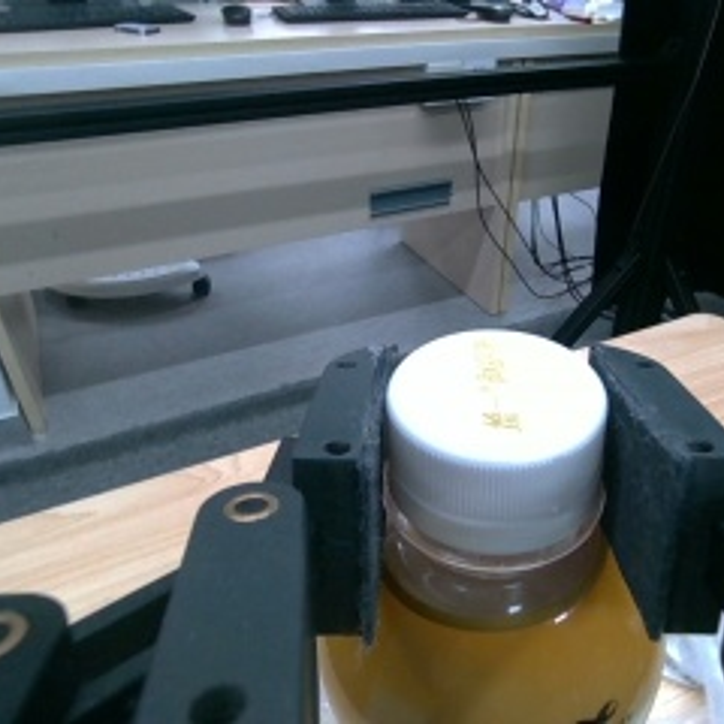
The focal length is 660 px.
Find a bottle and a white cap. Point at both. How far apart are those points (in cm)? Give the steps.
Bottle: at (514, 644), depth ≈ 7.8 cm
White cap: at (496, 396), depth ≈ 8.6 cm
Difference in the image plane ≈ 2.9 cm
Depth difference = 8.6 - 7.8 = 0.8 cm
Straight-line distance = sqrt(difference in the image plane^2 + depth difference^2) = sqrt(2.9^2 + 0.8^2) = 3.0 cm
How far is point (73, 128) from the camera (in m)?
0.896
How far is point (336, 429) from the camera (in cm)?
7.7
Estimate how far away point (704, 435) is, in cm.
7.5
